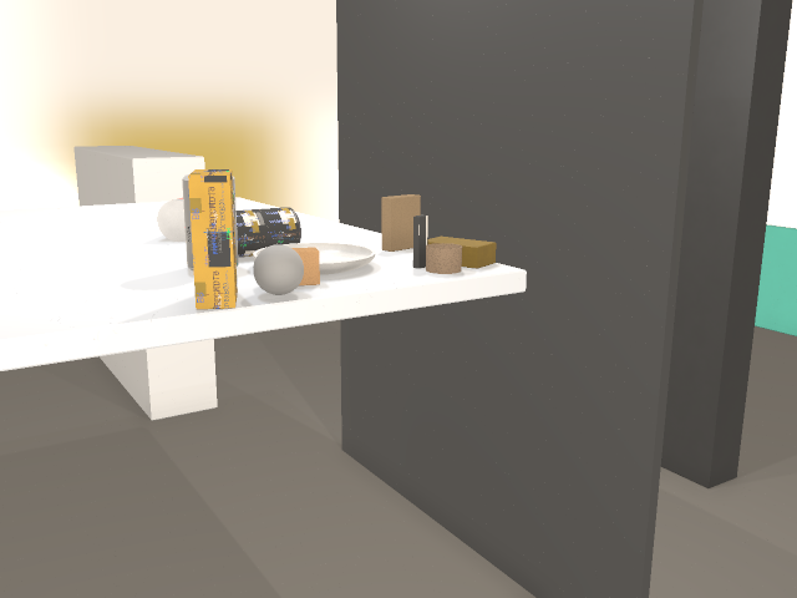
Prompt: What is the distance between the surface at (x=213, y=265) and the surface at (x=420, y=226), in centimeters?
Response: 31.3

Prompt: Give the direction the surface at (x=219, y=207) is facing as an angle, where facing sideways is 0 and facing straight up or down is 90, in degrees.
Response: 0

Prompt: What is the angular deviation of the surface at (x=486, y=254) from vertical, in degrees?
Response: 0

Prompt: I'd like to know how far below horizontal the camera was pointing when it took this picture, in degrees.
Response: 14

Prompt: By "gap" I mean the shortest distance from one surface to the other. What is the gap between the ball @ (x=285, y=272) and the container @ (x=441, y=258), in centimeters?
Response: 18.9

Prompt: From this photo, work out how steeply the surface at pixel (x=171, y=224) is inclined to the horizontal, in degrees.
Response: 90

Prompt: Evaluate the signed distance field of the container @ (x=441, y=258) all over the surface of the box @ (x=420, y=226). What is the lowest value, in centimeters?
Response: 0.6

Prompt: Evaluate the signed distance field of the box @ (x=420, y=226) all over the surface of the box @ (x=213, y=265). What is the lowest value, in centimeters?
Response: 25.3

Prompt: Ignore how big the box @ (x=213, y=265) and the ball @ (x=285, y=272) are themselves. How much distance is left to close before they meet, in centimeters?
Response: 1.9

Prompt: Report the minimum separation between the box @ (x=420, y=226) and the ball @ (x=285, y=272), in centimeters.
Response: 19.3

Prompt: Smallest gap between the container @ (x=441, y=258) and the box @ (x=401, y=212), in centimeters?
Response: 13.0

